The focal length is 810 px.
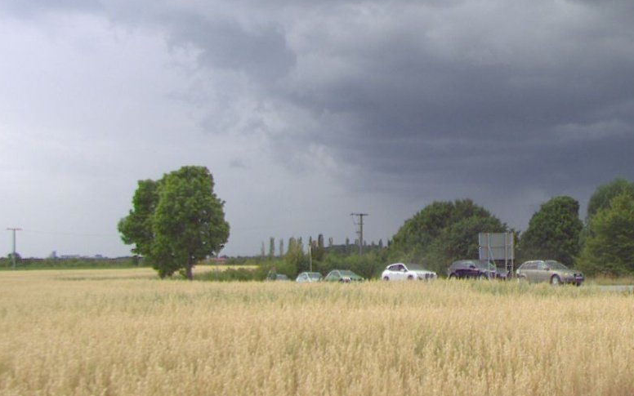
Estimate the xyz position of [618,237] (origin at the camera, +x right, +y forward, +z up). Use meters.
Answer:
(21.82, 56.55, -2.70)

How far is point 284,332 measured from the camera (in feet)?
20.3

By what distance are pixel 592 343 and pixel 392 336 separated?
5.55ft

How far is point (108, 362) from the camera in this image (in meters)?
5.11

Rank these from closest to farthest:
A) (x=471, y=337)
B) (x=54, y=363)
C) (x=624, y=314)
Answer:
(x=54, y=363) < (x=471, y=337) < (x=624, y=314)

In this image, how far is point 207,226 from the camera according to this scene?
184 ft

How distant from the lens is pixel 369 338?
21.7ft

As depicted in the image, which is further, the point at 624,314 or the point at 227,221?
the point at 227,221

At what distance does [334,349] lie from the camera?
19.9ft

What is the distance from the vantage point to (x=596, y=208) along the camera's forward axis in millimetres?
69629

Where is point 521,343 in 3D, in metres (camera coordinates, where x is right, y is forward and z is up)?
(1.78, 6.86, -1.22)

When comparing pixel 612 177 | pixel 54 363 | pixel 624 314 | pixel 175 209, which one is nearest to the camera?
pixel 54 363

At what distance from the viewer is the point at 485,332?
23.7 ft

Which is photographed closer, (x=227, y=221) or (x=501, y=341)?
(x=501, y=341)

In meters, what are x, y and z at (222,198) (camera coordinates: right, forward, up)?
(-6.55, 58.70, -0.03)

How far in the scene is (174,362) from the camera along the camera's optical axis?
17.4ft

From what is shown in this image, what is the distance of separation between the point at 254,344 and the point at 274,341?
26 centimetres

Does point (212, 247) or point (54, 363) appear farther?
point (212, 247)

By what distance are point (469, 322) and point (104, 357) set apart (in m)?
4.26

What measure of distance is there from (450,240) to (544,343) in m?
66.4

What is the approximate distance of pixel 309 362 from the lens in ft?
23.2

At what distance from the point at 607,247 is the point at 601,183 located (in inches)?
517

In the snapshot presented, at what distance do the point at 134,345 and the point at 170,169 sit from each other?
173 ft
